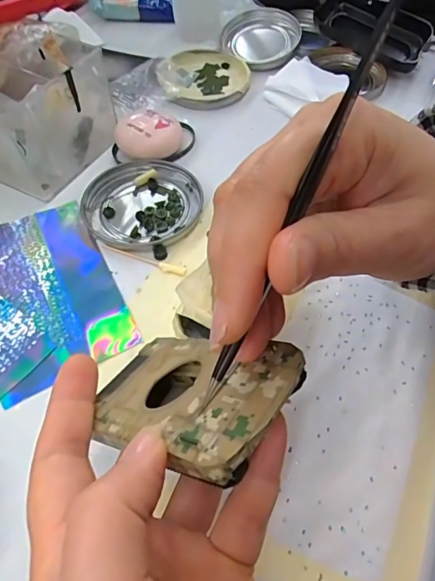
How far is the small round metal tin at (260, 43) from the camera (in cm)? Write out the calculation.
Endpoints: (220, 39), (301, 39)
Physical span ≈ 7.9 cm
Apparent span = 301 − 220 = 81 px
Focal length ≈ 440 px
Depth = focal length × physical span ÷ apparent span = 440 × 7.9 ÷ 81 = 42.9 cm
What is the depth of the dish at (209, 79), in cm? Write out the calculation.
Endpoints: (157, 77), (251, 77)
Physical span ≈ 8.5 cm
Apparent span = 251 − 157 = 94 px
Depth = focal length × physical span ÷ apparent span = 440 × 8.5 ÷ 94 = 39.8 cm
